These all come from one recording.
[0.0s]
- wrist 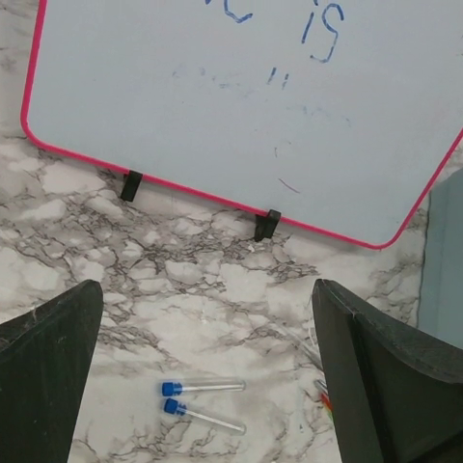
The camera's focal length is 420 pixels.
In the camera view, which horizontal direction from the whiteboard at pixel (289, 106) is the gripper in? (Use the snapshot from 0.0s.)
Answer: left
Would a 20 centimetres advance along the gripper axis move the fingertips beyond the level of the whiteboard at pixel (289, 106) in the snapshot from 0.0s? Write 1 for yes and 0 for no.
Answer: 0
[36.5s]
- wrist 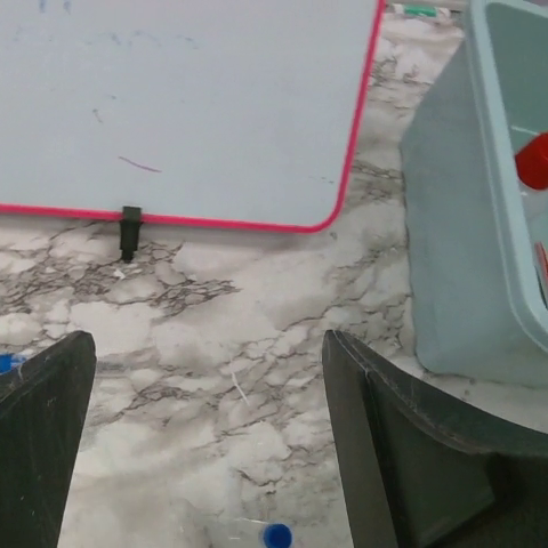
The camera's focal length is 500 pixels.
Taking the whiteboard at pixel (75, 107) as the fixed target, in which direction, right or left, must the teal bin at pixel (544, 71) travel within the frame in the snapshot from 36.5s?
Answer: left
